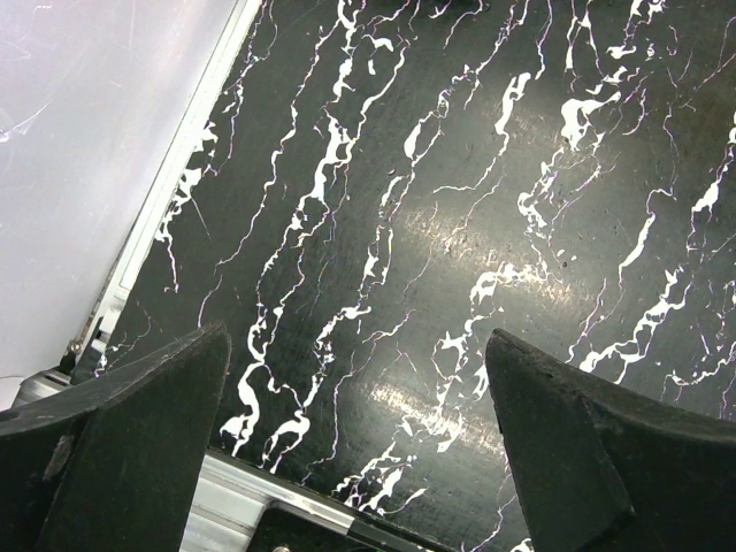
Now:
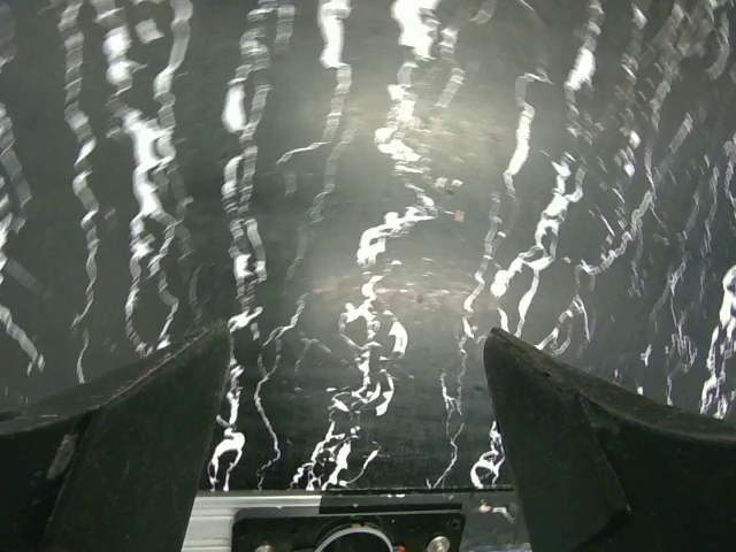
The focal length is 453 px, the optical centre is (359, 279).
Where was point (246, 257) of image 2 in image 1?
[375, 259]
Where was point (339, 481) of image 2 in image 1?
[378, 508]
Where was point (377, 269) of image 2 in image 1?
[482, 310]
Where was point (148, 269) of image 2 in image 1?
[296, 241]
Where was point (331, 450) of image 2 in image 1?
[382, 470]
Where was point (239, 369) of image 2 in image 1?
[331, 357]
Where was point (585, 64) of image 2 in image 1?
[711, 194]
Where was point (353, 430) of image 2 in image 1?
[410, 458]
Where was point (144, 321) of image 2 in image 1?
[271, 284]
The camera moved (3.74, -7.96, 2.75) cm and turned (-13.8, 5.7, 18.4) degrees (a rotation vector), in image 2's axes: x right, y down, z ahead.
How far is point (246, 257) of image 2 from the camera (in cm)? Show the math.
Same point in image 1: (375, 259)
Lens distortion: small
Without the rotation = (375, 259) rotated by (13.8, -5.7, -18.4) degrees = (305, 151)
Parallax in y = 151 - 257 = -106 px
Pixels from centre = 151 - 279 = -128 px
Depth = (focal length * move down - pixels from centre * move ahead) / parallax = (453 * (-7.96) - (-128) * 2.75) / (-106) = (-3605.88 - (-352)) / (-106) = -3253.88 / (-106) = 30.7 cm
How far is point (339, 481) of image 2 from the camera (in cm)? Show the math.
Same point in image 1: (378, 508)
Lens distortion: small
Without the rotation = (378, 508) rotated by (13.8, -5.7, -18.4) degrees = (382, 376)
Parallax in y = 376 - 481 = -105 px
Pixels from centre = 376 - 279 = 97 px
Depth = (focal length * move down - pixels from centre * move ahead) / parallax = (453 * (-7.96) - 97 * 2.75) / (-105) = (-3605.88 - 266.75) / (-105) = -3872.63 / (-105) = 36.9 cm
